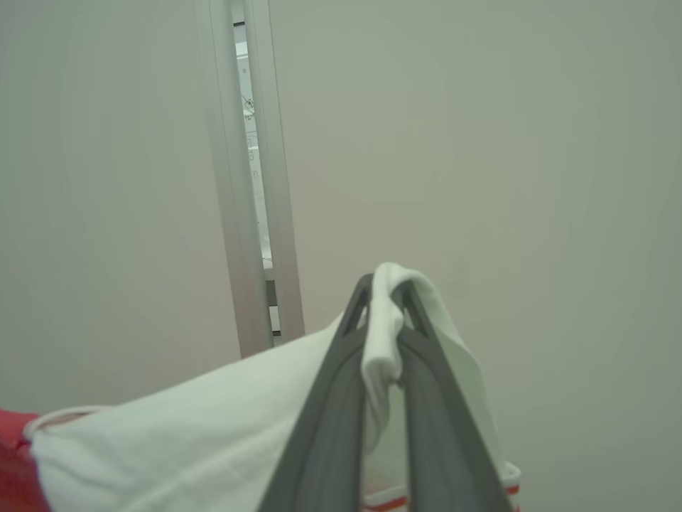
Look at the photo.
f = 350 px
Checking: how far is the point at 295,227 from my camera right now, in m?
~0.458 metres.
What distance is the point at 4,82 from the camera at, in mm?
~494 millimetres.
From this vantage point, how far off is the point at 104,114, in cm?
~48.0 centimetres.
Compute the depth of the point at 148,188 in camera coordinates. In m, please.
~0.486 metres.
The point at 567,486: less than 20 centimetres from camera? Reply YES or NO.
NO.
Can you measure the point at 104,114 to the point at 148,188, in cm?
~11.4 centimetres.
